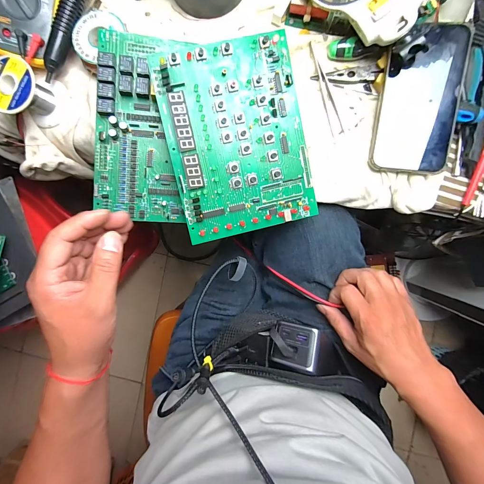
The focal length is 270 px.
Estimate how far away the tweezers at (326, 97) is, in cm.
34.0
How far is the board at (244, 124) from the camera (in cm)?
31.7
